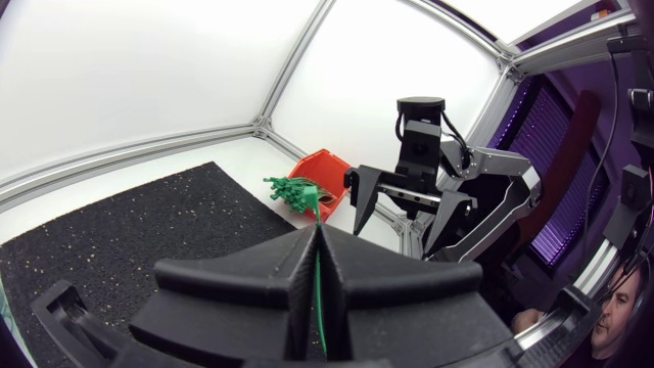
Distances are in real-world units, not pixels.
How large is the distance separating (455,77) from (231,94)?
29.95 inches

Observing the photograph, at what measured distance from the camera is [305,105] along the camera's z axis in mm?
862

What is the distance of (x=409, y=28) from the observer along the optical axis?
0.673m

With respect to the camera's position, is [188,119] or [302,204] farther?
[188,119]

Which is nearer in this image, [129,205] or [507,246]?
[129,205]

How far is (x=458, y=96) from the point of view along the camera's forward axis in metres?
0.677

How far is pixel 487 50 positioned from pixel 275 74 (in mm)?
803

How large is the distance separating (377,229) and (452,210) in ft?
1.889

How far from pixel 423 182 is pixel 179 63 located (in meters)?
0.539

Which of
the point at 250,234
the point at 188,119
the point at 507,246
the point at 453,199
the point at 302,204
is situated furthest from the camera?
the point at 507,246

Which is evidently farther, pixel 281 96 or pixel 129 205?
pixel 281 96

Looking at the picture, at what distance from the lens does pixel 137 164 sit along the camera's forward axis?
1.367ft

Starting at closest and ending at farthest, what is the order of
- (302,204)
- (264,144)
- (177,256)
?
(177,256)
(302,204)
(264,144)

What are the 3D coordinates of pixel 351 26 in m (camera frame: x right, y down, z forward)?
(0.124, -0.519, 0.736)

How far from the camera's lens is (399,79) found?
0.732m

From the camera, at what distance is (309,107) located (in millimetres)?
859

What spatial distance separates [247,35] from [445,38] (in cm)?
66.0

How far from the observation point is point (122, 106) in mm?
345

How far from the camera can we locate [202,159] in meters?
0.579

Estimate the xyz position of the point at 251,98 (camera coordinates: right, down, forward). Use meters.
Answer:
(-0.237, -0.247, 0.791)

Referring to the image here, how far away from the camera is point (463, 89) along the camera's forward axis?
2.178 ft

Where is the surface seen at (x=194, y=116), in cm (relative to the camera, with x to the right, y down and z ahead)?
(-35.0, -14.5, 58.5)

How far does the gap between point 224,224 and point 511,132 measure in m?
2.802
